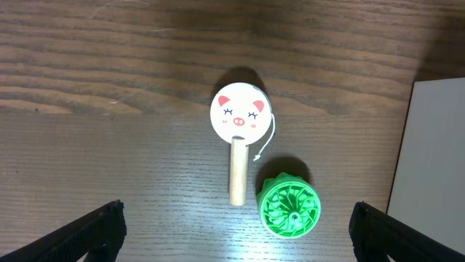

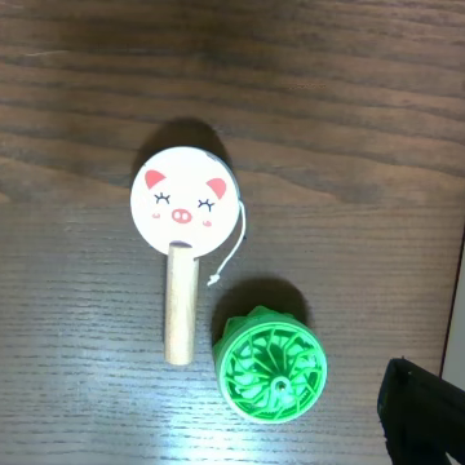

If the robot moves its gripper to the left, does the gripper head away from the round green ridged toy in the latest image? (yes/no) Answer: yes
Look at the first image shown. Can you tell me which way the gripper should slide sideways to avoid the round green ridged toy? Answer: left
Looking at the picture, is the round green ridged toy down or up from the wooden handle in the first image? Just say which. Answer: down
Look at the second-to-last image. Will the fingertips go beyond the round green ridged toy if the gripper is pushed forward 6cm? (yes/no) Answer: no
